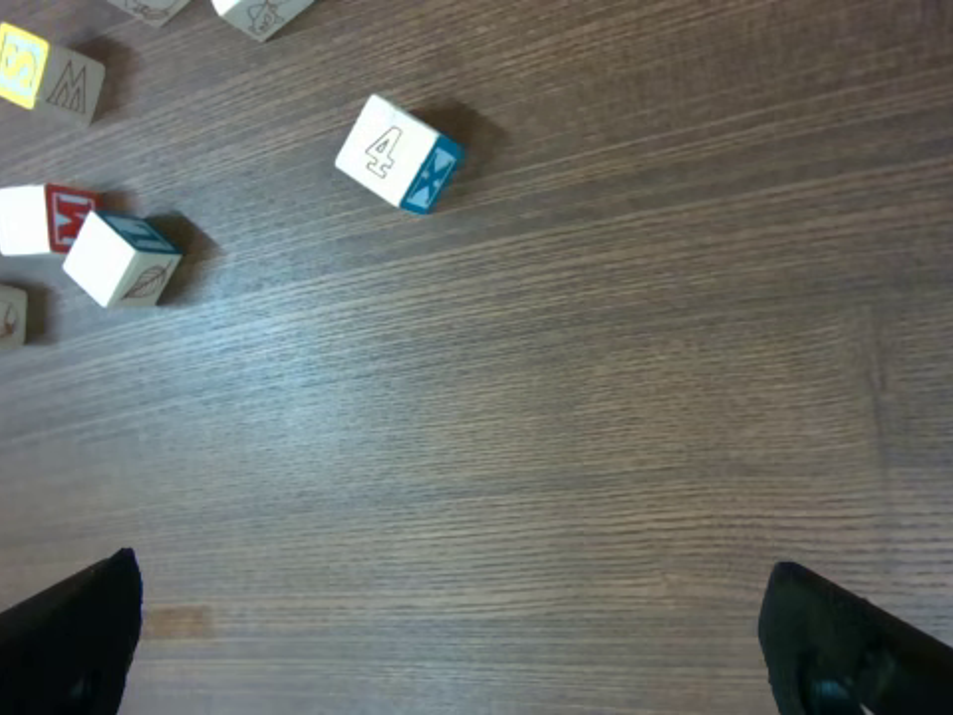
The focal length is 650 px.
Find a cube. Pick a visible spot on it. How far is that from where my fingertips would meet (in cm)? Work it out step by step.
Where the fingertips would meet: pixel (449, 592), depth: about 9.5 cm
Cube: pixel (398, 157), depth: about 22.9 cm
Forward = object depth - fingertip depth = 22.9 - 9.5 = 13.4 cm
Right of the fingertips: about -1.8 cm
Down from the fingertips: about -10.5 cm
Total distance = sqrt(forward^2 + right^2 + down^2) = sqrt(13.4^2 + (-1.8)^2 + (-10.5)^2) = 17.1 cm
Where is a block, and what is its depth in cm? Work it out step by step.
Location: (124, 259)
Opposite edges: (98, 302), (143, 221)
Span in pixels = sqrt((143 - 98)^2 + (302 - 221)^2) = 93 px
Actual span: about 4.1 cm
Distance = focal length * actual span / span in pixels = 650 * 4.1 / 93 = 28.7 cm
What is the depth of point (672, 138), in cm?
22.9
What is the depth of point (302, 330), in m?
0.28
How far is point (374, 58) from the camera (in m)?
0.26
